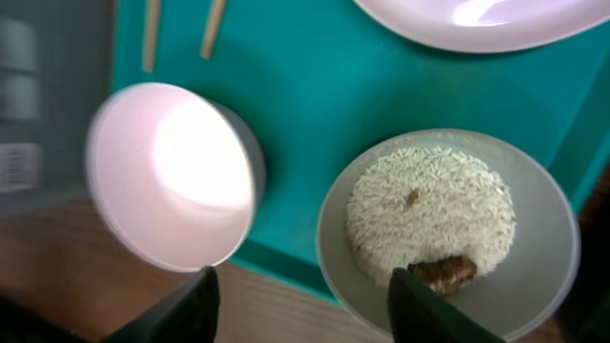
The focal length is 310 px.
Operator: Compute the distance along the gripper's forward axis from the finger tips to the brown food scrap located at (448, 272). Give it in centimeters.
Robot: Around 6.4 cm to go.
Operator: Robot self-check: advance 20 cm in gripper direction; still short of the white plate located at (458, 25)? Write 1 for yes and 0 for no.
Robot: 0
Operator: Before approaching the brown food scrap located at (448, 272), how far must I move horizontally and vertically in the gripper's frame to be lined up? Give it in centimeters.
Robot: It's 8.3 cm right and 5.5 cm down.
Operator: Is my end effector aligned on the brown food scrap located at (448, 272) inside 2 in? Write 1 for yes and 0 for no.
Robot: 0
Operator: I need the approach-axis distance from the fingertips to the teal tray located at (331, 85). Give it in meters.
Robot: 0.132 m in the pointing direction.
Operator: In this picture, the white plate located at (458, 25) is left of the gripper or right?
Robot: Right!
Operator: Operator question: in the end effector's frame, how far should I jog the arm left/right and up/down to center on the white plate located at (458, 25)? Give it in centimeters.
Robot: Shift 8.5 cm right and 7.4 cm up.
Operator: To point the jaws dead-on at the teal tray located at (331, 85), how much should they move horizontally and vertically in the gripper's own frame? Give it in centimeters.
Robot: Move the gripper 1.8 cm right and 3.8 cm up.
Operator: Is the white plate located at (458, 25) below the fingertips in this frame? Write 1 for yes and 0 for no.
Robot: 0.
